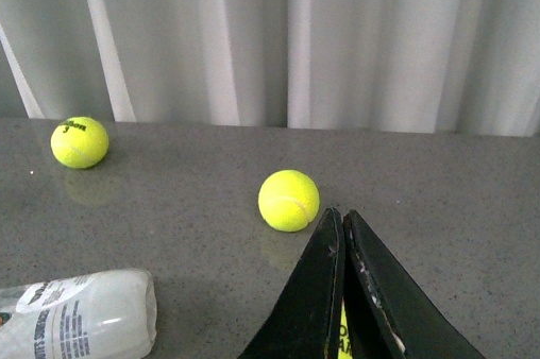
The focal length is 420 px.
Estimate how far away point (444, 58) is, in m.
0.600
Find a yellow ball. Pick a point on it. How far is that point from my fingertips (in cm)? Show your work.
Where the fingertips would meet: at (330, 221), depth ≈ 10.0 cm
Yellow ball: at (288, 195), depth ≈ 44.6 cm
Forward = object depth - fingertip depth = 44.6 - 10.0 = 34.6 cm
Right of the fingertips ≈ -1.7 cm
Down from the fingertips ≈ 5.1 cm
Distance = sqrt(forward^2 + right^2 + down^2) = sqrt(34.6^2 + (-1.7)^2 + 5.1^2) = 35.0 cm
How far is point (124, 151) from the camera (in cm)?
61.4
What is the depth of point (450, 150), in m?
0.633
